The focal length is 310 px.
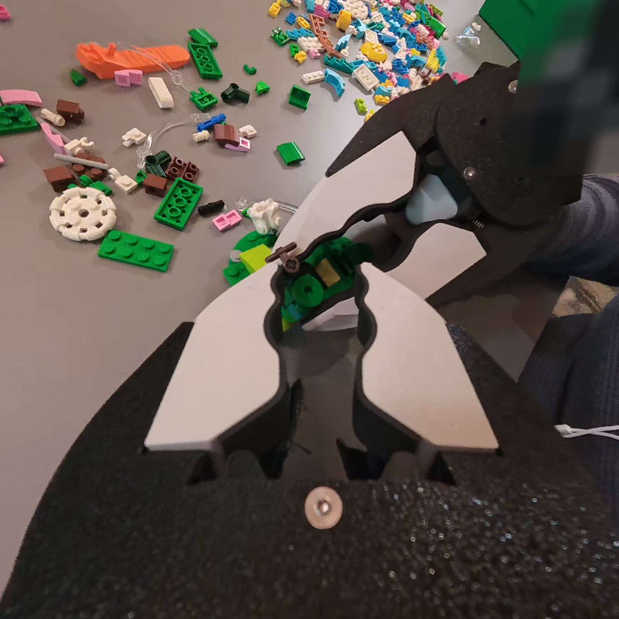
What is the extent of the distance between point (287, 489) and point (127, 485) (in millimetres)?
29

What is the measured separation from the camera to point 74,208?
0.517 feet

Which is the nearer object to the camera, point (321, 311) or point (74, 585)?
point (74, 585)

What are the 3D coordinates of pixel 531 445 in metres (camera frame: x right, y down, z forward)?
(0.044, 0.027, 0.063)

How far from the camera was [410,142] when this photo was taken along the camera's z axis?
13.9cm

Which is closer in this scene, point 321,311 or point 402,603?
point 402,603

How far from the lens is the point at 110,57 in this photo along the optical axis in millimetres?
194

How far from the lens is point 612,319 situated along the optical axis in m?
0.204

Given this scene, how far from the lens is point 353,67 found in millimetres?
299

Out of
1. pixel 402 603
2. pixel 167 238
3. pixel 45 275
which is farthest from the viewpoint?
pixel 167 238

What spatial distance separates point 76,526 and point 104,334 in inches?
4.53

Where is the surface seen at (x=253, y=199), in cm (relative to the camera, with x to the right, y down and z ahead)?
(-3.7, -7.5, 20.7)

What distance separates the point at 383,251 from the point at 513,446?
0.185 m

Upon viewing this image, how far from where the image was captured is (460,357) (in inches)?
3.24

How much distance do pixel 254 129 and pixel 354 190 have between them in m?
0.135

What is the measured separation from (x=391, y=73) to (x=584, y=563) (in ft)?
1.363

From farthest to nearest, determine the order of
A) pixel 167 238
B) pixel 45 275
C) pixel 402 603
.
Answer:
pixel 167 238, pixel 45 275, pixel 402 603

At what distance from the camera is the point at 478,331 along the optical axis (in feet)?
0.787

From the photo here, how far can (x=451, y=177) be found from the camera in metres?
0.144

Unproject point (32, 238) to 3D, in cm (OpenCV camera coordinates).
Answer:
(-13.2, -3.5, 15.4)

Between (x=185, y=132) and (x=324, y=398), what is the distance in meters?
0.194

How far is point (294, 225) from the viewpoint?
14.8 centimetres
